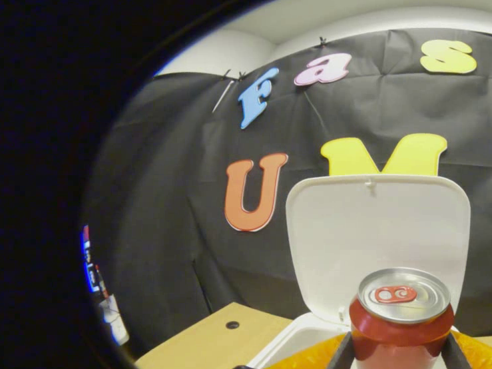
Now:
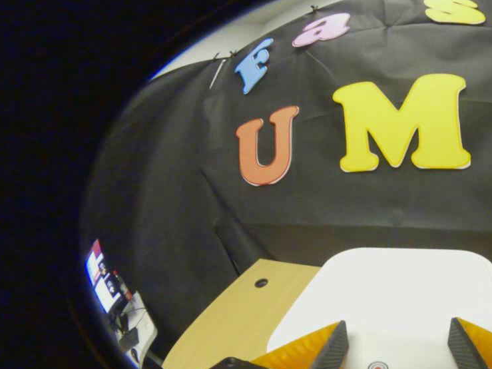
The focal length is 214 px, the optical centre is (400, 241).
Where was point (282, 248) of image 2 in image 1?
[256, 297]
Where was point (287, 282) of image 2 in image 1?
[259, 329]
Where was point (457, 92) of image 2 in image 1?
[438, 155]
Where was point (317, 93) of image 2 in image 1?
[307, 143]
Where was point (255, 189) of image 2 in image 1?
[237, 233]
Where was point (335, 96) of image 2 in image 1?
[323, 150]
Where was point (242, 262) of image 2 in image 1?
[216, 301]
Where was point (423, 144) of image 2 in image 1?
hidden
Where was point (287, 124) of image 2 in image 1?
[275, 172]
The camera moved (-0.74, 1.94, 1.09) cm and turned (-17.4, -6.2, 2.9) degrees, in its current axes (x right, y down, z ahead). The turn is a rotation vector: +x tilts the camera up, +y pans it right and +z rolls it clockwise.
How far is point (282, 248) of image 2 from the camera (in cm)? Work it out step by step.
Same point in image 1: (256, 297)
Lens distortion: too large to triangulate
Depth ~ 73.9 cm
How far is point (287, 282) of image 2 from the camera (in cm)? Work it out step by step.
Same point in image 1: (259, 329)
Lens distortion: too large to triangulate
Depth ~ 64.5 cm
